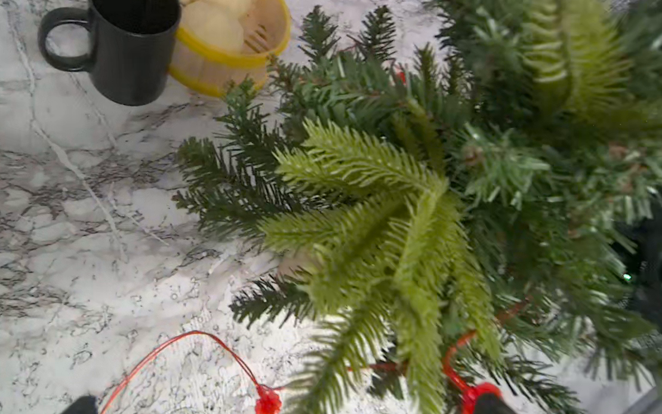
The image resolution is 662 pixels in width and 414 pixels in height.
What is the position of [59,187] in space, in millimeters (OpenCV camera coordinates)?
(-241, -16, 325)

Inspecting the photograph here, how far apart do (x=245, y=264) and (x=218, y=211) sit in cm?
16.6

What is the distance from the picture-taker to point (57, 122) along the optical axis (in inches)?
13.48

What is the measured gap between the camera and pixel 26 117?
33.0 cm

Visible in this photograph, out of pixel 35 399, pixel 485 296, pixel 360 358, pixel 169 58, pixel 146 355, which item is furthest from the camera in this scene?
pixel 169 58

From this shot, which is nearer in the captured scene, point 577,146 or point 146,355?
point 577,146

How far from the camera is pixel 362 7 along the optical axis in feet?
2.205

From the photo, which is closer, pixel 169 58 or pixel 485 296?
pixel 485 296

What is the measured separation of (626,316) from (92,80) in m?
0.435

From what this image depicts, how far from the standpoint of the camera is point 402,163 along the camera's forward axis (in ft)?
0.592

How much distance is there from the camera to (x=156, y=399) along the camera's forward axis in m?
0.312

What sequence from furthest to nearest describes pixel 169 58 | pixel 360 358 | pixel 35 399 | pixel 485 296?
pixel 169 58 > pixel 35 399 > pixel 485 296 > pixel 360 358

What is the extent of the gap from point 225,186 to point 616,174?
20.2 centimetres

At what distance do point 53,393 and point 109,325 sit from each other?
57mm

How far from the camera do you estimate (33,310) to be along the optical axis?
286 millimetres

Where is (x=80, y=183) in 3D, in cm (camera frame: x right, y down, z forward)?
(-22.9, -2.0, 33.6)

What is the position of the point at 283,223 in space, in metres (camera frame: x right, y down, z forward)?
(-0.021, 0.007, 0.173)

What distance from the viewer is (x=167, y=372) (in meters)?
0.323

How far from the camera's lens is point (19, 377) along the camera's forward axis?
26.8 centimetres

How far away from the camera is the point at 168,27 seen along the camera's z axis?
0.338 metres

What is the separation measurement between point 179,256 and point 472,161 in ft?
0.937

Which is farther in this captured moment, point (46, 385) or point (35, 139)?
point (35, 139)

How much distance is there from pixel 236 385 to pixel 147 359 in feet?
0.259
